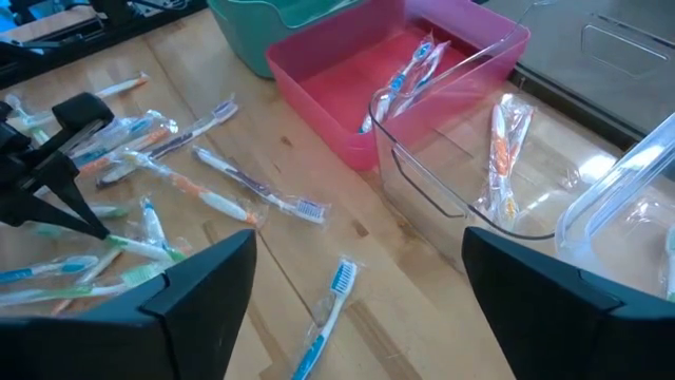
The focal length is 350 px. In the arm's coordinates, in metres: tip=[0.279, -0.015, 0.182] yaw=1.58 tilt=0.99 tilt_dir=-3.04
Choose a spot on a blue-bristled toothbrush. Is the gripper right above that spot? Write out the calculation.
Blue-bristled toothbrush: at (74, 264)
Spot straight below the gripper: (384, 356)
Offset right in the picture ≈ -0.275 m
Offset up in the picture ≈ 0.077 m
Picture right, in the arm's axes = (cos(yaw), sin(yaw)) = (cos(1.58), sin(1.58)) = (-0.009, 1.000)
Picture up, in the arm's axes = (-sin(yaw), cos(yaw)) = (-1.000, -0.009)
Move = offset right × picture right + offset up × picture up = -0.275 × (-0.009, 1.000) + 0.077 × (-1.000, -0.009) = (-0.075, -0.276) m
New position = tip + move = (0.279, -0.015) + (-0.075, -0.276) = (0.204, -0.291) m
Length of the move = √((-0.075)² + (-0.276)²) = 0.286 m
Lined up (within 0.02 m)? 0.286 ≥ 0.02, so no
